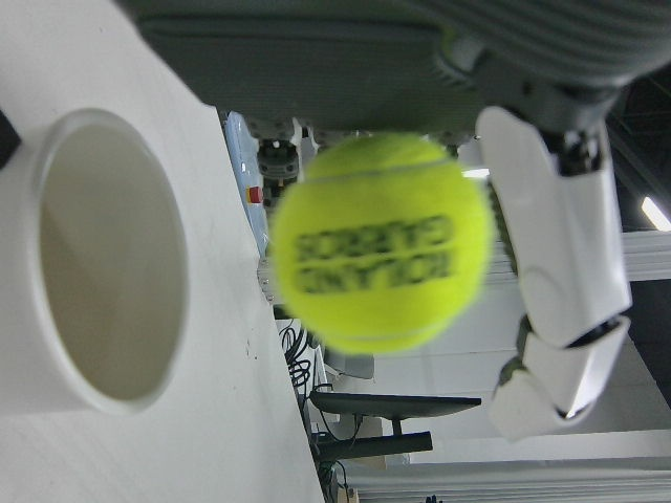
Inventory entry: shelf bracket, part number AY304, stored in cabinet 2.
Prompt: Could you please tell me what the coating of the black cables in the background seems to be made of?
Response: The coating of the black cables seems to be made of plastic.

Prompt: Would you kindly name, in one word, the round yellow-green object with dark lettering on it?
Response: Ball

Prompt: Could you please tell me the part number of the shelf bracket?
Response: The part number of the shelf bracket is AY304.

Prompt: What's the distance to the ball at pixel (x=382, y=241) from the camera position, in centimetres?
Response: 10.0

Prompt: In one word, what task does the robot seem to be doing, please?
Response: Grasping

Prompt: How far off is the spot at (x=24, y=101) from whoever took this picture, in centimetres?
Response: 24.0

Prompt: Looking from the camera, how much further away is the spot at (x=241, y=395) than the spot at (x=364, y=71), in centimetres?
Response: 47.3

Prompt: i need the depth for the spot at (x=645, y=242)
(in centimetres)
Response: 61.9

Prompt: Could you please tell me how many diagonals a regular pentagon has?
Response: Five diagonals

